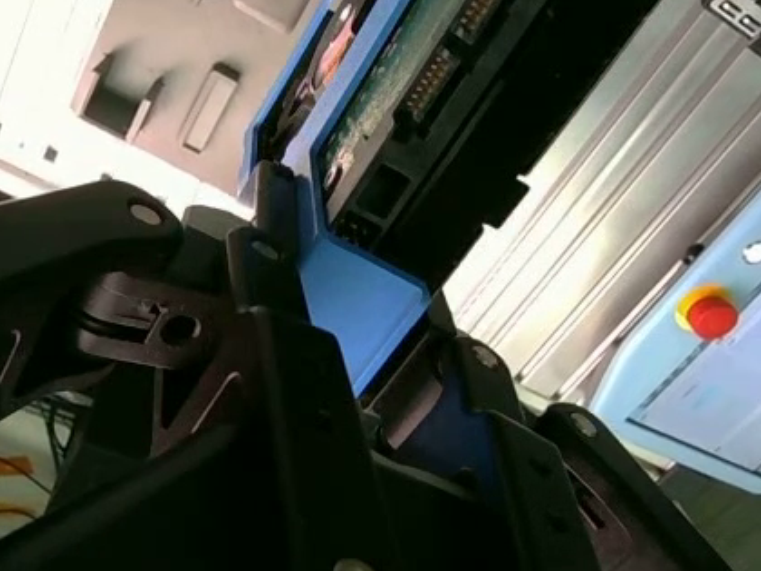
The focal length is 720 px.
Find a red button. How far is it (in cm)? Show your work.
Location: (711, 316)
Edges: (695, 300), (727, 332)
Span in the image = √((727 - 695)² + (332 - 300)²) = 45 px
Real span ≈ 3.1 cm
Distance = focal length × real span / span in the image = 720 × 3.1 / 45 = 49.6 cm
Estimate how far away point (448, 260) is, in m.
0.134
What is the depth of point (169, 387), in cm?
11.4
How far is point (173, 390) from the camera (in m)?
0.114
